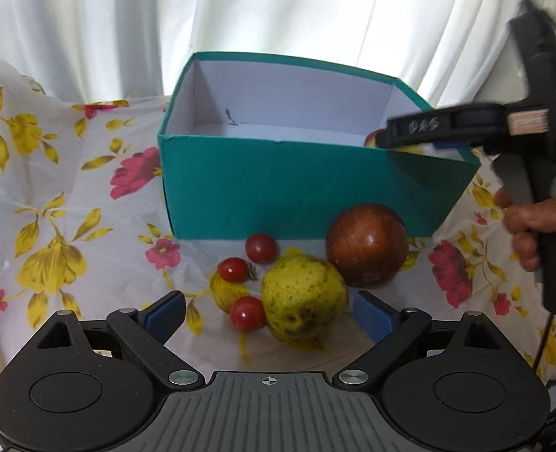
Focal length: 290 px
Q1. So how far away from us is the white cloth @ (55, 209) in this picture?
a. 3.5 centimetres
b. 12.6 centimetres
c. 6.6 centimetres
d. 24.0 centimetres
A1. d

Q2. So how far away from us is the spot at pixel (473, 324) in this picture?
a. 3.6 centimetres
b. 7.7 centimetres
c. 5.3 centimetres
d. 2.5 centimetres
A2. b

Q3. So how far away from us is the spot at pixel (100, 209) in this picture?
a. 15.1 centimetres
b. 25.3 centimetres
A3. b

Q4. So how far away from us is the spot at pixel (450, 175) in this picture?
a. 51.1 centimetres
b. 15.4 centimetres
c. 22.9 centimetres
d. 34.2 centimetres
A4. c

Q5. So how far away from us is the spot at pixel (215, 247) in this picture?
a. 25.2 centimetres
b. 49.8 centimetres
A5. a

Q6. So how far away from us is the spot at pixel (216, 264) in this picture?
a. 12.5 centimetres
b. 24.0 centimetres
A6. b

Q7. So how far away from us is the spot at pixel (440, 331) in this picture?
a. 7.8 centimetres
b. 13.2 centimetres
A7. a

Q8. Depth to the spot at pixel (399, 113), please.
a. 50.7 centimetres
b. 36.2 centimetres
A8. b

